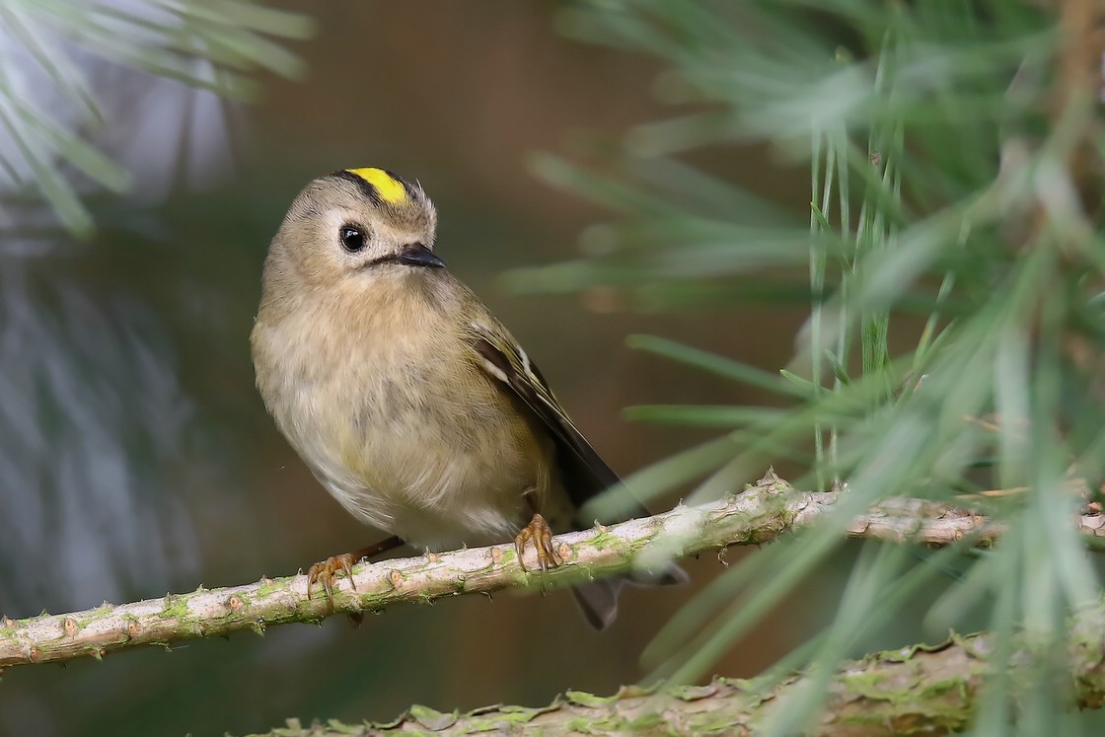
Prompt: The small songbird at (413, 387) closer than 0.2 metres to the lens?
(A) No
(B) Yes
Response: (A)

Prompt: Compared with pixel (606, 69), is pixel (980, 276) closer to the camera?
(A) Yes
(B) No
Response: (A)

Prompt: I want to know how far the small songbird at (413, 387) is from pixel (606, 69).
(A) 0.04 metres
(B) 0.06 metres
(C) 0.09 metres
Response: (C)

Prompt: Give me the depth of pixel (509, 619).
(A) 0.26 metres
(B) 0.52 metres
(C) 0.06 metres
(D) 0.13 metres
Response: (A)

Prompt: what depth is pixel (272, 326) at
(A) 0.24 metres
(B) 0.37 metres
(C) 0.57 metres
Response: (A)

